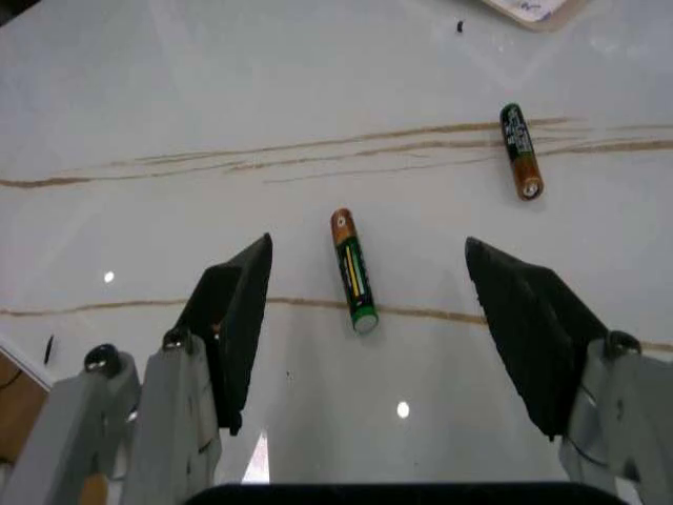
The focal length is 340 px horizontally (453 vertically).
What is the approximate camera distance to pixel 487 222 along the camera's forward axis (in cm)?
13.9

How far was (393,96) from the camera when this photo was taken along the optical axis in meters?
0.193

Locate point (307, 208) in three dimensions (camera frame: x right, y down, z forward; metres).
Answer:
(-0.012, -0.015, 0.159)

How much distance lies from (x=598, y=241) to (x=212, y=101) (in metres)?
0.213

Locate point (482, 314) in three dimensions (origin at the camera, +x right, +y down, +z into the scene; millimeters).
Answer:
(52, 16, 119)

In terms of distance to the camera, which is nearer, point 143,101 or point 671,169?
point 671,169

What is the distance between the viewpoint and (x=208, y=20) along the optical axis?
0.941 ft

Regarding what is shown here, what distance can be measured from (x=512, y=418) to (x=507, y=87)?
0.446 feet

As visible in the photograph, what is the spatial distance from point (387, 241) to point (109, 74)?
253 mm

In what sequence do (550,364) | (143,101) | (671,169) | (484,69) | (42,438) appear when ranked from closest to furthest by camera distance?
(42,438)
(550,364)
(671,169)
(484,69)
(143,101)

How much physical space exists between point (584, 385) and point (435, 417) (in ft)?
0.132

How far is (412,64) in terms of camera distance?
0.206 meters

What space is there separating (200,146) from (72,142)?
9.9 centimetres

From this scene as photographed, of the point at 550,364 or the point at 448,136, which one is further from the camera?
the point at 448,136

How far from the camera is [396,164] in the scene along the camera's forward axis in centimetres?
16.4

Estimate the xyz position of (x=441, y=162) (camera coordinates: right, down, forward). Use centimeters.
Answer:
(5.0, -3.2, 16.0)

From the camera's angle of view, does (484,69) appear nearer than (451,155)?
No

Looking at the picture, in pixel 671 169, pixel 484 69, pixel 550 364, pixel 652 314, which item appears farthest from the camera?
pixel 484 69

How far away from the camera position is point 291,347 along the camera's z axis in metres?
0.124

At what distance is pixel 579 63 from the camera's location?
18.1cm

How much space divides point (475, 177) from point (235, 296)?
0.113 meters

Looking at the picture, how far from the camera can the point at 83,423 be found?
64mm

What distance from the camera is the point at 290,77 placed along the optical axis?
22.1 cm
